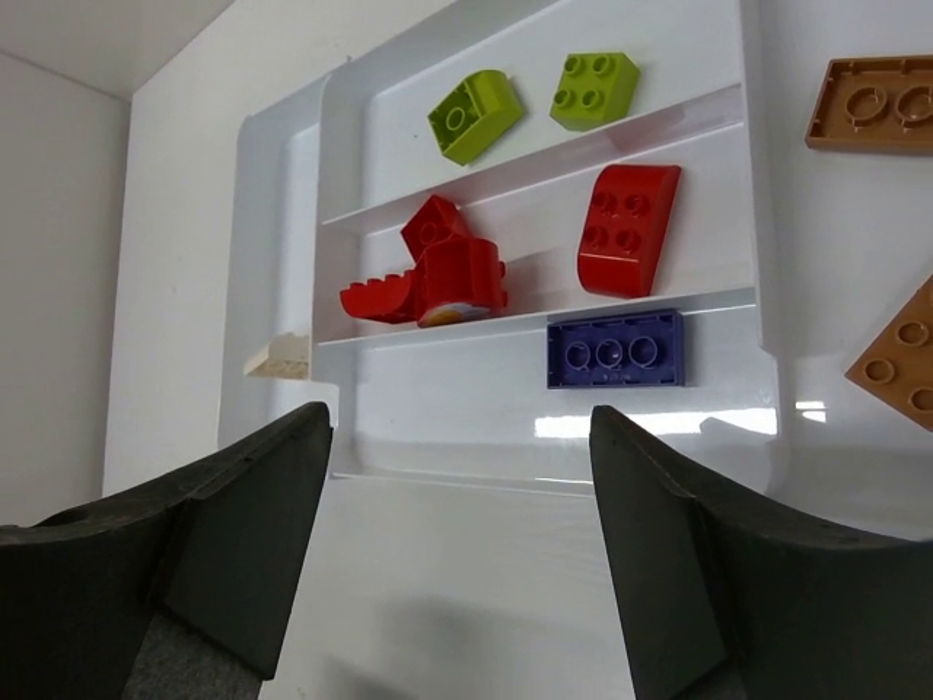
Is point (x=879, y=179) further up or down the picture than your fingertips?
Up.

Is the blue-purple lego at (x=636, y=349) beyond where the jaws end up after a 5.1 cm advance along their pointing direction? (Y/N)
Y.

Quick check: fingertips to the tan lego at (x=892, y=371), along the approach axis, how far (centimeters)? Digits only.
3.7

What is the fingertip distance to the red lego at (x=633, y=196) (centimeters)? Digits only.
14.9

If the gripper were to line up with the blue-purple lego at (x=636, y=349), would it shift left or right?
right

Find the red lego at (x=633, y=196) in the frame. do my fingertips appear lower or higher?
Lower.

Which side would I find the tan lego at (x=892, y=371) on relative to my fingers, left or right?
right

